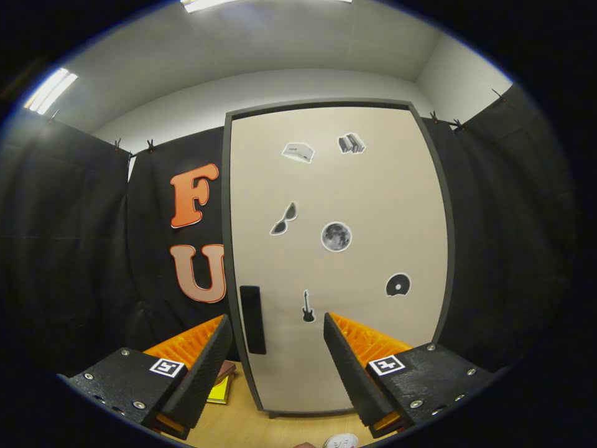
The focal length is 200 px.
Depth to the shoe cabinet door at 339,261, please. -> 28.8cm
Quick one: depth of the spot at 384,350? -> 8.1cm
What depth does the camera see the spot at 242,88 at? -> 109.5cm
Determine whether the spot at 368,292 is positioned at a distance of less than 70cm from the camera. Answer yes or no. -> Yes
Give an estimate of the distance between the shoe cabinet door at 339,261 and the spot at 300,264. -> 5.9cm
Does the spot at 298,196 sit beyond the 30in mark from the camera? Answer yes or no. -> No
